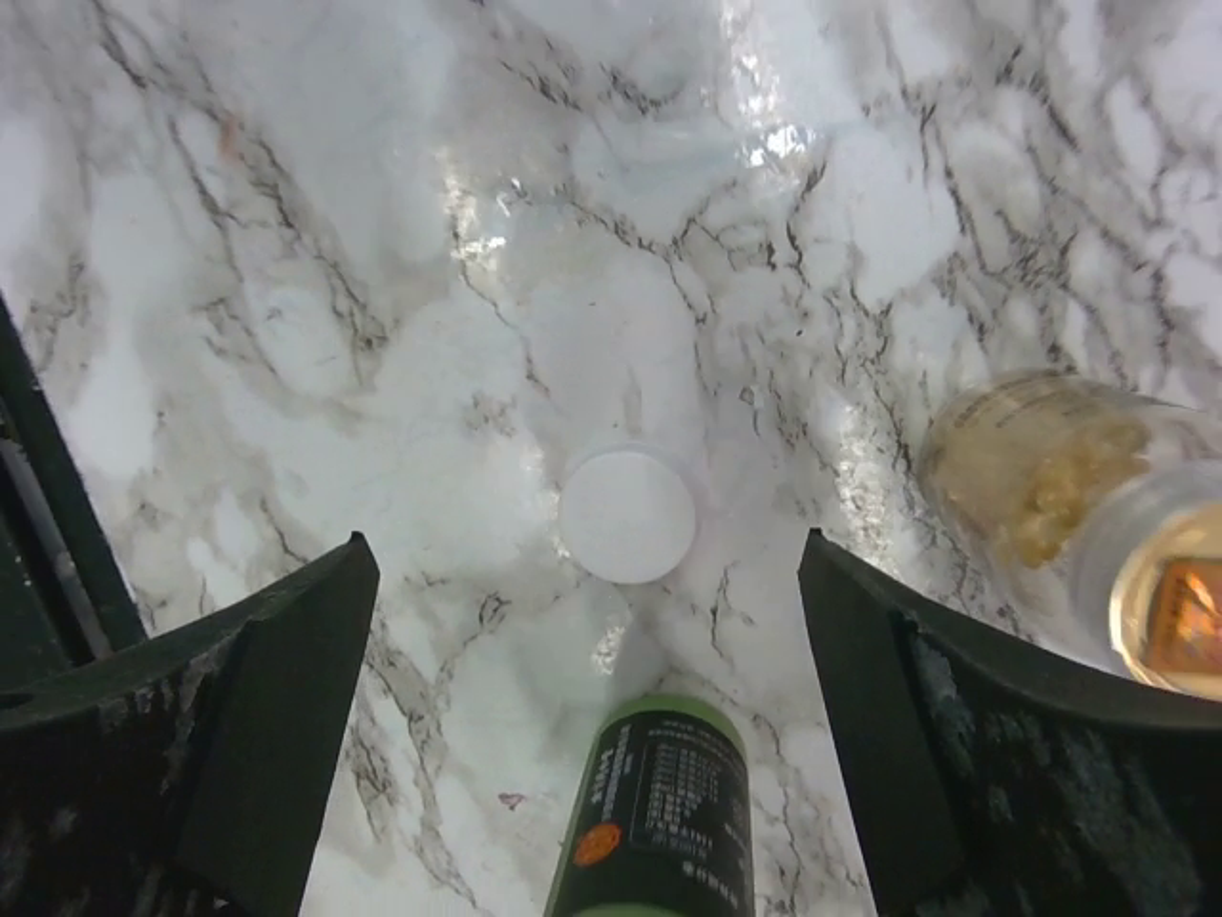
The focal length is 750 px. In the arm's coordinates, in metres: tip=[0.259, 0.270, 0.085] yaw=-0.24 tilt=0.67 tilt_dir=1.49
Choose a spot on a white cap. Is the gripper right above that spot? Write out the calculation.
White cap: at (625, 505)
Spot straight below the gripper: (620, 488)
Offset right in the image ≈ 0.002 m
Offset up in the image ≈ -0.005 m
Image right, in the arm's axes = (cos(yaw), sin(yaw)) = (cos(-0.24), sin(-0.24)) = (0.971, -0.238)
Image up, in the arm's axes = (-sin(yaw), cos(yaw)) = (0.238, 0.971)
Move = offset right × image right + offset up × image up = 0.002 × (0.971, -0.238) + (-0.005) × (0.238, 0.971) = (0.001, -0.005) m
Target = tip + move = (0.259, 0.270) + (0.001, -0.005) = (0.260, 0.265) m
Length of the move = √(0.001² + (-0.005)²) = 0.005 m
Lined up (within 0.02 m)? 0.005 < 0.02, so yes
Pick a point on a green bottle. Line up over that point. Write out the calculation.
Green bottle: at (659, 826)
Spot straight below the gripper: (620, 488)
Offset right in the image ≈ 0.014 m
Offset up in the image ≈ -0.070 m
Image right, in the arm's axes = (cos(yaw), sin(yaw)) = (cos(-0.24), sin(-0.24)) = (0.971, -0.238)
Image up, in the arm's axes = (-sin(yaw), cos(yaw)) = (0.238, 0.971)
Move = offset right × image right + offset up × image up = 0.014 × (0.971, -0.238) + (-0.070) × (0.238, 0.971) = (-0.003, -0.071) m
Target = tip + move = (0.259, 0.270) + (-0.003, -0.071) = (0.256, 0.199) m
Length of the move = √((-0.003)² + (-0.071)²) = 0.071 m
Already lined up (within 0.02 m)? 0.071 ≥ 0.02, so no
